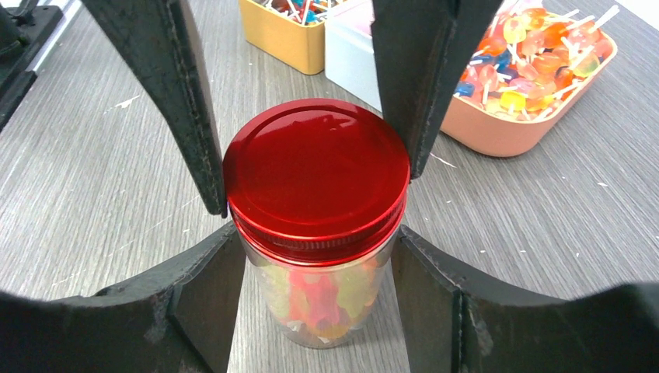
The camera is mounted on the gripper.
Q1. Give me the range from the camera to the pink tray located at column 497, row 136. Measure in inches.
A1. 9.9 inches or so.

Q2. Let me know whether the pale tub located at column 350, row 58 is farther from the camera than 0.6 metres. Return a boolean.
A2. false

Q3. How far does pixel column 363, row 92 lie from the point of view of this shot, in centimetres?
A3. Estimated at 31.3 centimetres.

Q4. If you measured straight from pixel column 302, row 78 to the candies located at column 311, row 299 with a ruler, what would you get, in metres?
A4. ~0.270 metres

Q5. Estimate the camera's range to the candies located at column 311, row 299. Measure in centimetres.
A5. Its depth is about 12.3 centimetres.

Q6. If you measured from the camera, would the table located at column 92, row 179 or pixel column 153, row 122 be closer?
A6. the table located at column 92, row 179

